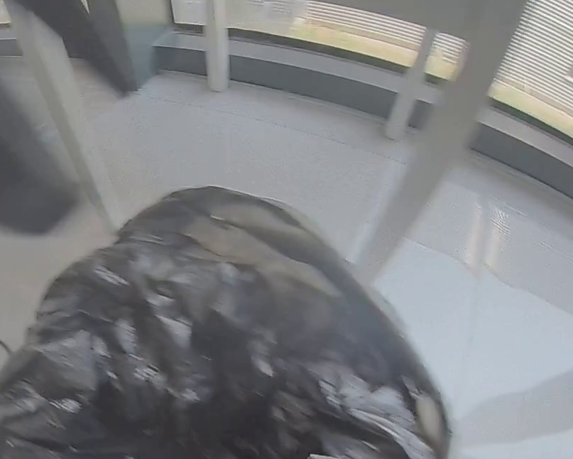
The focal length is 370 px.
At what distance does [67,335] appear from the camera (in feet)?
0.516

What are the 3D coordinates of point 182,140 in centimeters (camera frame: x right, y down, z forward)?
(-17.2, -15.9, 62.6)

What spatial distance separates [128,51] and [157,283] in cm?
62.1

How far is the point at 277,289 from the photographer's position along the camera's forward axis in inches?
7.96

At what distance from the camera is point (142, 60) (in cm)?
67.8

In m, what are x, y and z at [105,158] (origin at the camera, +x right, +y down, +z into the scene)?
(-0.305, -0.134, 0.587)

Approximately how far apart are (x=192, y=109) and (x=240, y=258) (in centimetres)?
55.3

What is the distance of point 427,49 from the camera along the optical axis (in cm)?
56.9

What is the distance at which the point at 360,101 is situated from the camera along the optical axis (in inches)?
27.62

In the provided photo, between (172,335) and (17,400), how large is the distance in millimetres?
87

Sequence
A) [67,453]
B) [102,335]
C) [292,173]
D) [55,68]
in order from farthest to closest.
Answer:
[292,173] → [55,68] → [102,335] → [67,453]

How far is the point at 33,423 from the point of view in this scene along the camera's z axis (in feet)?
0.410

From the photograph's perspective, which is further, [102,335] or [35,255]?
[35,255]

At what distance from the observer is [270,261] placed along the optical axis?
0.687 feet

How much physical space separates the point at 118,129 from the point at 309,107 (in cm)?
35.9

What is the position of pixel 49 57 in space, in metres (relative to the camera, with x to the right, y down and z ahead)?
(-0.194, -0.163, 0.268)

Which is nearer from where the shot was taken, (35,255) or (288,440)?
(288,440)

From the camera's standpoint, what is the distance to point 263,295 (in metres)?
0.200

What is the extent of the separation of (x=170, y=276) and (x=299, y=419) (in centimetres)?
10.1

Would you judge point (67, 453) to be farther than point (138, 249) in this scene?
No

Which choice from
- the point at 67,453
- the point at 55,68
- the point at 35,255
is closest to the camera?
the point at 67,453

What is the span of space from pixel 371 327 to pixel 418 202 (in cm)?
12.0

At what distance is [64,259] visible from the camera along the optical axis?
46.3 centimetres
